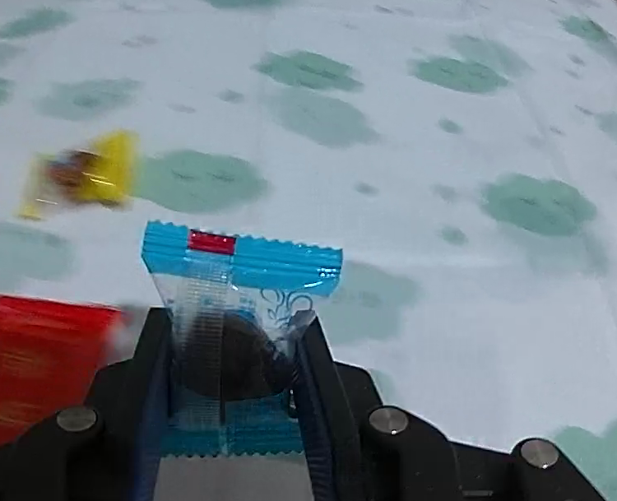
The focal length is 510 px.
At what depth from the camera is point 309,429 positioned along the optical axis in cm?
9.4

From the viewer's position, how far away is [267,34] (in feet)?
1.12

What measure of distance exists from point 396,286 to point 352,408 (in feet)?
0.45

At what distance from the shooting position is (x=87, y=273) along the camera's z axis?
0.694 feet

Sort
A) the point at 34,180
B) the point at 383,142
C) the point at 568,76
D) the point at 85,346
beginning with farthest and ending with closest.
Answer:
the point at 568,76
the point at 383,142
the point at 34,180
the point at 85,346

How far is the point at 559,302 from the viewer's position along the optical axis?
0.22m

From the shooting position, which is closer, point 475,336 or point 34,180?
point 475,336

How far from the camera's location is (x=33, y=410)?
14.3cm

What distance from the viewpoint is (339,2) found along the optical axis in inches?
15.01

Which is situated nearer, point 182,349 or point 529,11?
point 182,349

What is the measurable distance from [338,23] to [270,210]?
19.7cm

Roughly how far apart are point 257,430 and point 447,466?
47 mm

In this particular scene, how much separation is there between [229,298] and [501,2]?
44.1 cm

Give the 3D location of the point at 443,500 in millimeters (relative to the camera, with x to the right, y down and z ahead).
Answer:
(20, 36, 65)

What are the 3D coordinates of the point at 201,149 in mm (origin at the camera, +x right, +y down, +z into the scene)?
(-57, -54, 264)

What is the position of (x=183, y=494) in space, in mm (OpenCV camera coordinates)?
(-41, 88, 161)

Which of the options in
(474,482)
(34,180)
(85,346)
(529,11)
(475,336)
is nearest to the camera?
(474,482)

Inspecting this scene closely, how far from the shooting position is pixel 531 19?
1.308 ft

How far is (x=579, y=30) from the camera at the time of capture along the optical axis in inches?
15.74

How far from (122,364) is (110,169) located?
15.6cm

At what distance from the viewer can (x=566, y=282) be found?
0.752ft

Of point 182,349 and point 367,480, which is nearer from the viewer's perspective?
point 367,480

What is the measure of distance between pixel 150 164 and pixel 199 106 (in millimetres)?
54
